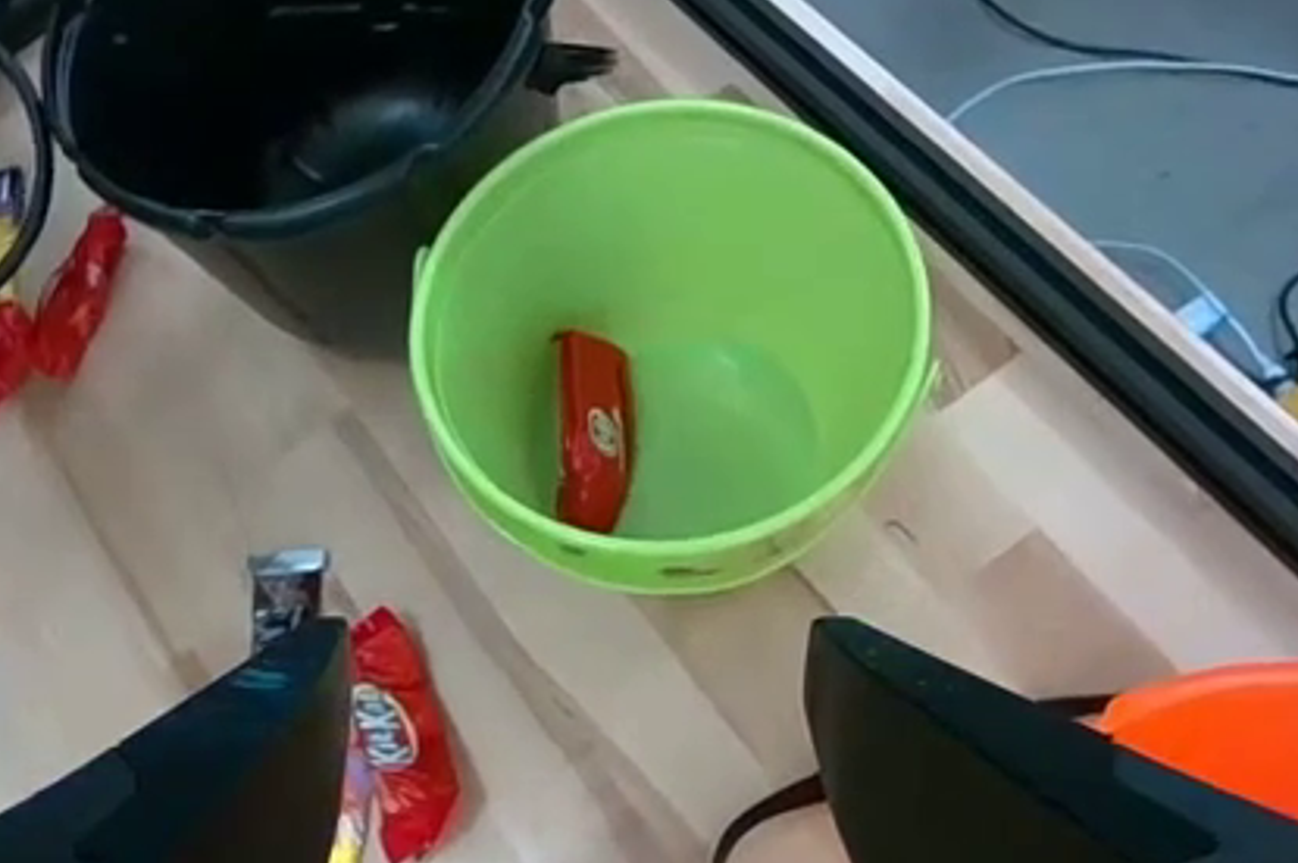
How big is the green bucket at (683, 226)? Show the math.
True size ~ 15.0 cm
Edges: (501, 532), (836, 144)
Size in the image = sqrt((836 - 501)**2 + (532 - 144)**2) = 513 px
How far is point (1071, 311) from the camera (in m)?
0.377
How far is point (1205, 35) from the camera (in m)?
1.332
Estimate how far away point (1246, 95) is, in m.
1.293
